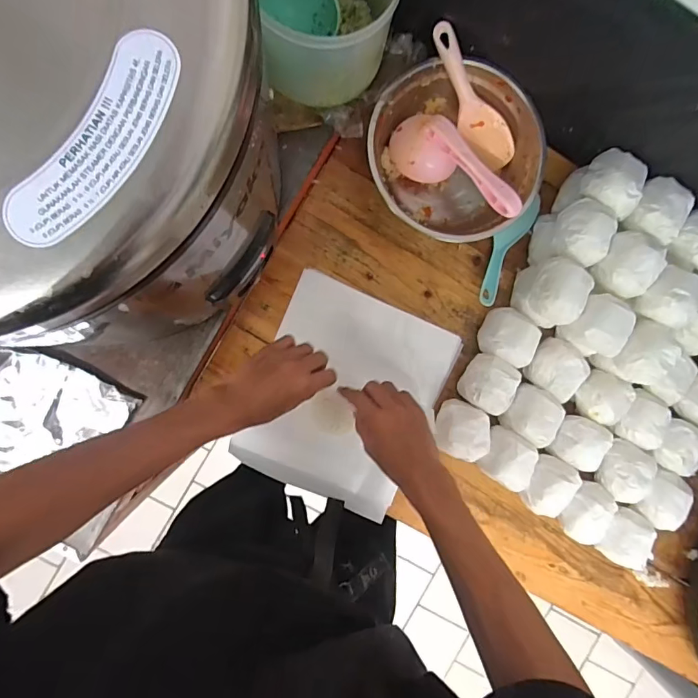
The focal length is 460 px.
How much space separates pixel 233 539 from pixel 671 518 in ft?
2.029

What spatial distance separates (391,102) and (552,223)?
273 mm

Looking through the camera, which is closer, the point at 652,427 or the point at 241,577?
the point at 241,577

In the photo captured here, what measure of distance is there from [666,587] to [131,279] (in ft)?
2.845

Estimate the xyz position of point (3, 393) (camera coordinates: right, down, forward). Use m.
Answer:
(-0.411, 0.053, 0.546)

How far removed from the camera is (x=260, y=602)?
40.5cm

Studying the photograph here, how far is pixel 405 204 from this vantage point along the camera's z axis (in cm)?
64.9

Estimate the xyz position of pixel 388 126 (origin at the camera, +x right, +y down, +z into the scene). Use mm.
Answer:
(53, -299, 618)

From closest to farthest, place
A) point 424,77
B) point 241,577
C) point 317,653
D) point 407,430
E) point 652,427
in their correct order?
point 317,653
point 241,577
point 407,430
point 424,77
point 652,427

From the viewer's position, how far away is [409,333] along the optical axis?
0.658m

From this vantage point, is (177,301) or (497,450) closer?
(177,301)

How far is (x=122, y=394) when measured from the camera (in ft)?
1.882

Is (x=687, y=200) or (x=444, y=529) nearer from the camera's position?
(x=444, y=529)

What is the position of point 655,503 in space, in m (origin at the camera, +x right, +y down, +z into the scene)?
(0.449, 0.226, 0.673)

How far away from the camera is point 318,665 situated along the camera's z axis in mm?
363

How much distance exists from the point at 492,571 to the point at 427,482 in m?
0.105

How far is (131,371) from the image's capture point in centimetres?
58.4

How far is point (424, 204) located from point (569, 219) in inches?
7.63

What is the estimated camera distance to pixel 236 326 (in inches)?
25.40

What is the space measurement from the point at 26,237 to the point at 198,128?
10.8 cm

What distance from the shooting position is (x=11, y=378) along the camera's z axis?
545 millimetres

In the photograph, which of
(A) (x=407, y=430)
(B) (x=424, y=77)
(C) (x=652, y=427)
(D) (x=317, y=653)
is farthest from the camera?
(C) (x=652, y=427)

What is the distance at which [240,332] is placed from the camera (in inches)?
25.40
